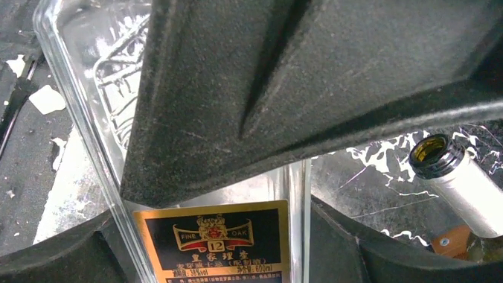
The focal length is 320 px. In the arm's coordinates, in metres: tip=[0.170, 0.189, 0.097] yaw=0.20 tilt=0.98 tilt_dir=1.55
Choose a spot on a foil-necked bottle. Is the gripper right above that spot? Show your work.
Foil-necked bottle: at (468, 187)
Spot straight below the gripper: (221, 198)
Gap right in the image: about 0.145 m
Gap up in the image: about 0.002 m
Image right, in the arm's axes = (cos(yaw), sin(yaw)) = (cos(0.20), sin(0.20)) = (0.980, 0.199)
Image up, in the arm's axes = (-sin(yaw), cos(yaw)) = (-0.199, 0.980)
Move = gap right * image right + gap up * image up = 0.145 * (0.980, 0.199) + 0.002 * (-0.199, 0.980) = (0.142, 0.031) m
Target = tip + move = (0.170, 0.189) + (0.142, 0.031) = (0.312, 0.220) m
Distance to move = sqrt(0.142^2 + 0.031^2) = 0.145 m
Lined up (within 0.02 m)? 0.145 >= 0.02, so no
